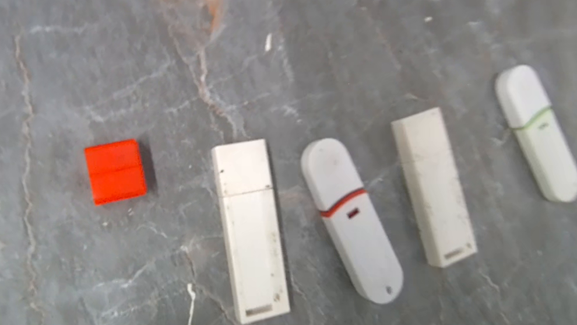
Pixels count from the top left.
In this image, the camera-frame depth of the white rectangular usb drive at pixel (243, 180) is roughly 0.131 meters.
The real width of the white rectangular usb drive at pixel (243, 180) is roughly 0.019 meters.
